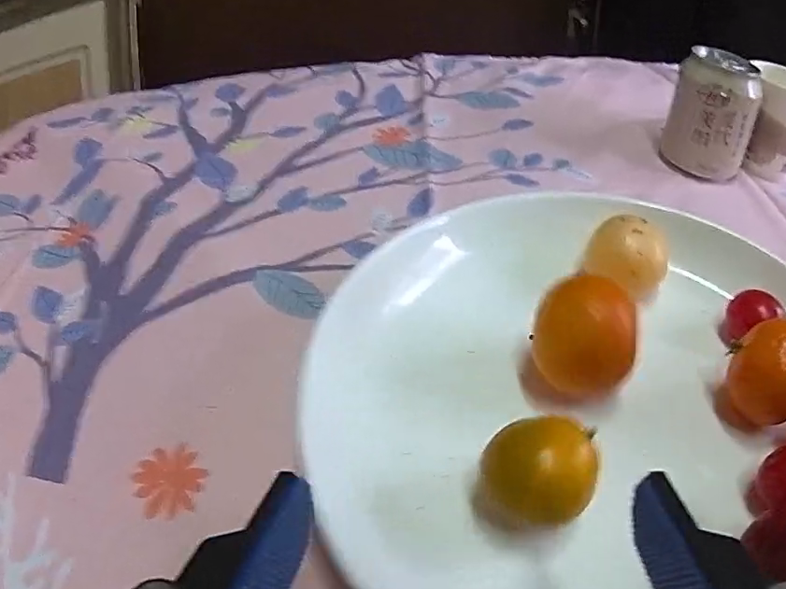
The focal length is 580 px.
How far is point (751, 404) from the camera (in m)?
0.212
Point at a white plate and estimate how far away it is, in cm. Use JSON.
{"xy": [405, 397], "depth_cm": 21.9}
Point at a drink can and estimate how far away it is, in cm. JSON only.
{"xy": [711, 124], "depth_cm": 36.1}
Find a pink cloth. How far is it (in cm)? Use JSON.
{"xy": [10, 377], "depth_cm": 21.6}
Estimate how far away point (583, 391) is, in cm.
21.2
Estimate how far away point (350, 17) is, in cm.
91.7
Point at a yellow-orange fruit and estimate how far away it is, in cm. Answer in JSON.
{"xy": [538, 470], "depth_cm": 17.2}
